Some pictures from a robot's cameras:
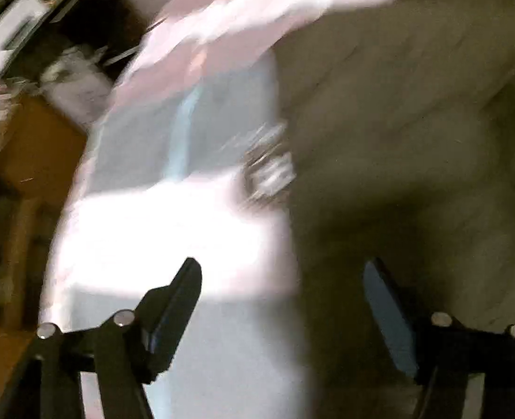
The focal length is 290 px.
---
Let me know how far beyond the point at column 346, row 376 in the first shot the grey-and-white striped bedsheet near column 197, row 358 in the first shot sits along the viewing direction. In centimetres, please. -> about 5.4 centimeters
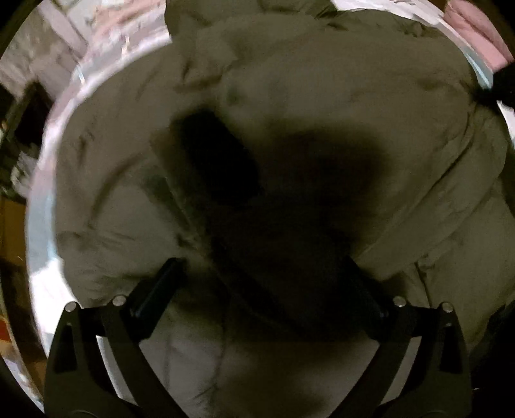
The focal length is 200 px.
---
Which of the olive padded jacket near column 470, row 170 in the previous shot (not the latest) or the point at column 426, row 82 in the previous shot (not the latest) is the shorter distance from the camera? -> the olive padded jacket near column 470, row 170 in the previous shot (not the latest)
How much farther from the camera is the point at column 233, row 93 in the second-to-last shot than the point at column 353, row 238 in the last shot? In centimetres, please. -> 23.1 centimeters
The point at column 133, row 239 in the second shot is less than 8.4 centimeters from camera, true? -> no
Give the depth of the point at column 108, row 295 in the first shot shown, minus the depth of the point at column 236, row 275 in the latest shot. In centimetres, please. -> 19.3 centimeters
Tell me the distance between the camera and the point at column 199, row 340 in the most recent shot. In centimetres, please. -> about 10.6 centimeters
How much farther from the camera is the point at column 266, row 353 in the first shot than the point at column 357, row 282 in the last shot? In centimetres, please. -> 12.4 centimeters
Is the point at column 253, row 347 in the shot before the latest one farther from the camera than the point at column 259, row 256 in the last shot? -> yes
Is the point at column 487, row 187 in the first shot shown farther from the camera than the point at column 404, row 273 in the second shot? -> yes
